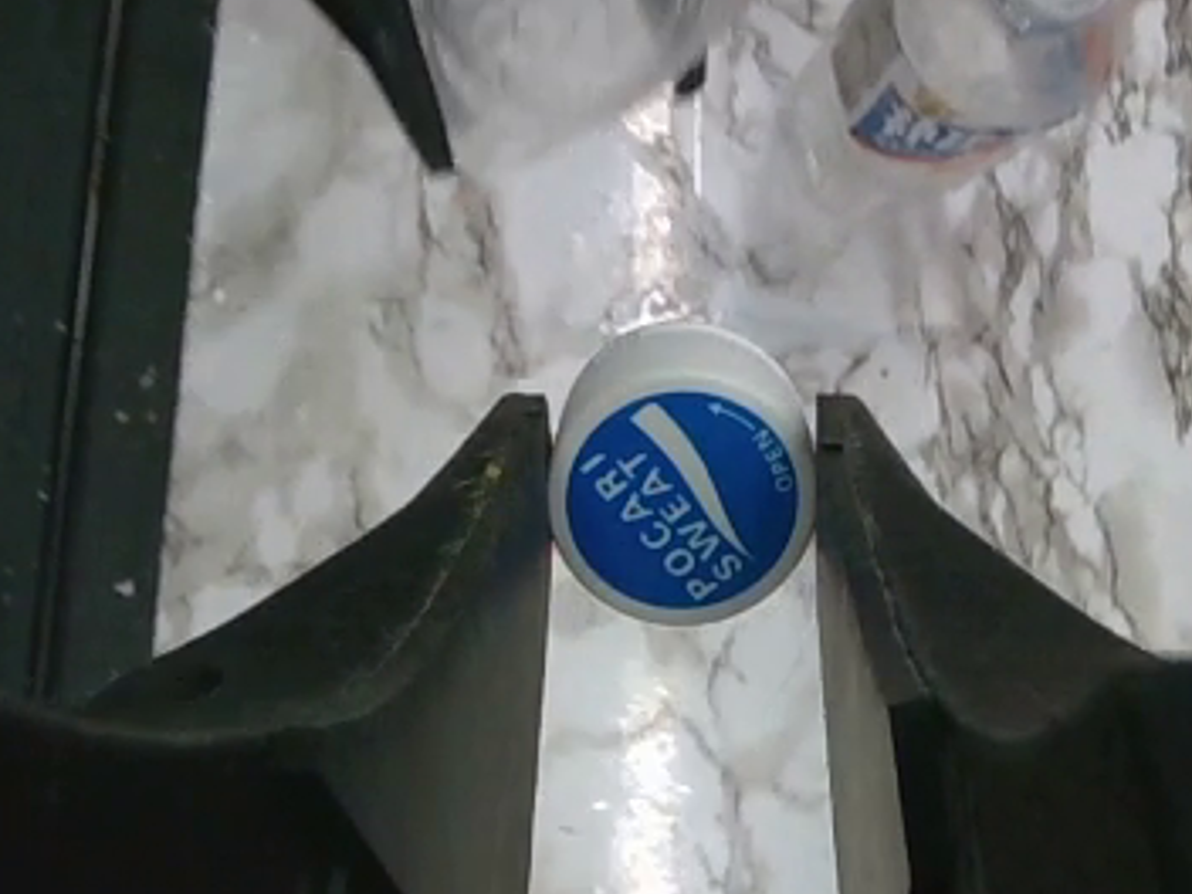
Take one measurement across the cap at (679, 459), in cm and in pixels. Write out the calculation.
True span ≈ 3.0 cm
Edges: (674, 326), (687, 624)
Apparent span = √((687 - 674)² + (624 - 326)²) = 298 px
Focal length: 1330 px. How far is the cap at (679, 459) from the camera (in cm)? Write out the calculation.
Distance from the camera = focal length × true span / apparent span = 1330 × 3.0 / 298 = 13.4 cm
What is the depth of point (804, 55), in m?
0.525
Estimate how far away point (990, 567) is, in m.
0.094
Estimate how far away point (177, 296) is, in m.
0.465
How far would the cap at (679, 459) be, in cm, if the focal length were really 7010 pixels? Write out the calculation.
Distance from the camera = focal length × true span / apparent span = 7010 × 3.0 / 298 = 70.6 cm
